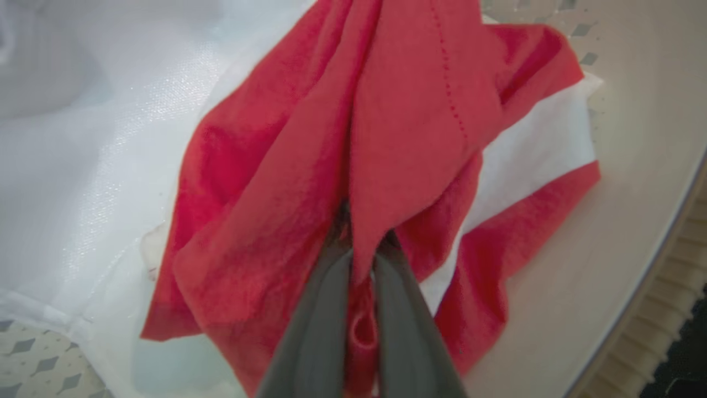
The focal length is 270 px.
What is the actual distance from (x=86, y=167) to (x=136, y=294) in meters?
0.079

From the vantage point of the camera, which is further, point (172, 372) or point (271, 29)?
point (271, 29)

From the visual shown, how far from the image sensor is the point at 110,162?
0.151 meters

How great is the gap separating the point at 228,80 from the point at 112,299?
14.7 centimetres

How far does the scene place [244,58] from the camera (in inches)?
6.58

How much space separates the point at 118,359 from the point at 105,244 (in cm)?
6.5

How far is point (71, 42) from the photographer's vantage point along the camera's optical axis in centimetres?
12.5

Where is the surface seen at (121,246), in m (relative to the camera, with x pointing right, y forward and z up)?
(-0.138, 0.153, -0.022)

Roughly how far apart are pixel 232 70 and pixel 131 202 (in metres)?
0.102

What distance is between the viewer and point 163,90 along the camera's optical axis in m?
0.156

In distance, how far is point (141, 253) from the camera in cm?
15.3

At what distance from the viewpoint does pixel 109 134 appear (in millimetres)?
149

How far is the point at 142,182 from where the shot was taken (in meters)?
0.156

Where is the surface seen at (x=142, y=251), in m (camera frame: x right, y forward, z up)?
(-0.125, 0.153, -0.024)

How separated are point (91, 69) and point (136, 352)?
0.514 ft

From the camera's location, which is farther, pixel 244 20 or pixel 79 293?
pixel 244 20

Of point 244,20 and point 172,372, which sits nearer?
point 172,372

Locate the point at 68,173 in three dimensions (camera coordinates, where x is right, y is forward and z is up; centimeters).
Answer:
(-16.2, 14.1, 2.1)

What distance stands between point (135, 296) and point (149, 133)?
9.6 centimetres

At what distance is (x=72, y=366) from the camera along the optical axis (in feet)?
0.393

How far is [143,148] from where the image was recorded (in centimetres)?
15.6
